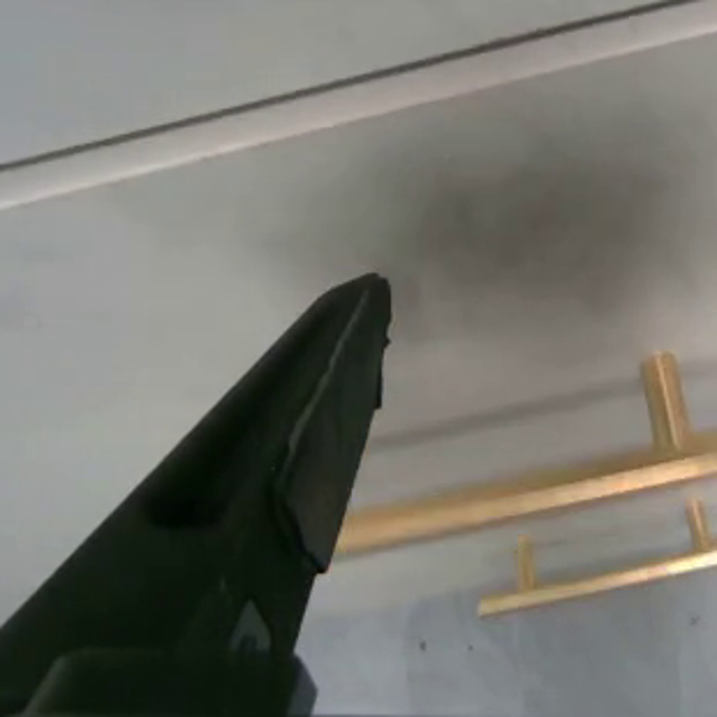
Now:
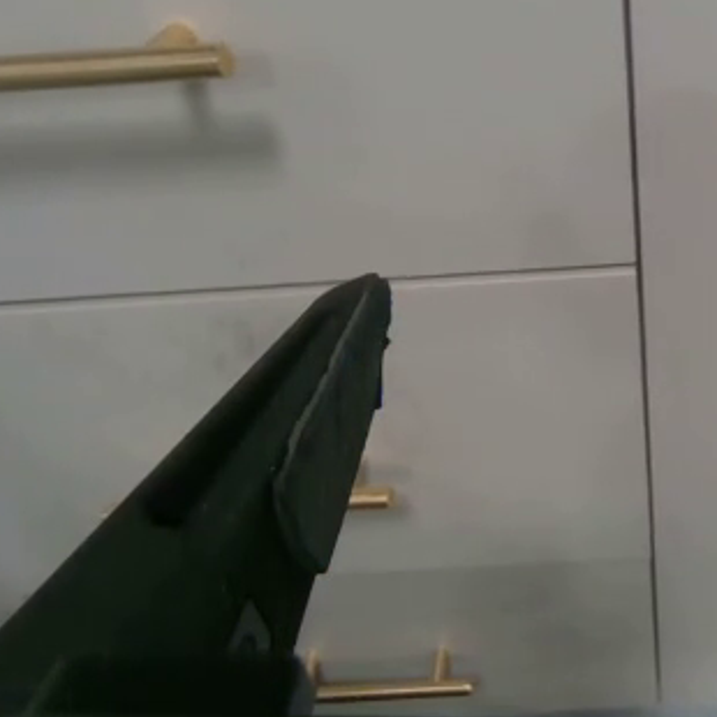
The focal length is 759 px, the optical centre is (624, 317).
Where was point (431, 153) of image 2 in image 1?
out of view
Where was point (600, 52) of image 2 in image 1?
out of view
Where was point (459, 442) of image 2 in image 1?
out of view
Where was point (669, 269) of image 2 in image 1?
out of view
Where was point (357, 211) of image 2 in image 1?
out of view
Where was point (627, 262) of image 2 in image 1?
out of view
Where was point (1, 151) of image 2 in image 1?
out of view
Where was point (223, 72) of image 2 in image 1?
out of view
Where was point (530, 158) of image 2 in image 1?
out of view
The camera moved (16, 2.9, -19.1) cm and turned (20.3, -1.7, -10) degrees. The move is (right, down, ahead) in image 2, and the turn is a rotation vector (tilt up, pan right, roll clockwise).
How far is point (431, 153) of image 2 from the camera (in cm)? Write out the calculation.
Same point in image 1: out of view, so can't triangulate
Estimated depth ≈ 30.0 cm
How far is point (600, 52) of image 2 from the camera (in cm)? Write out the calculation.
Same point in image 1: out of view, so can't triangulate
Estimated depth ≈ 27.8 cm
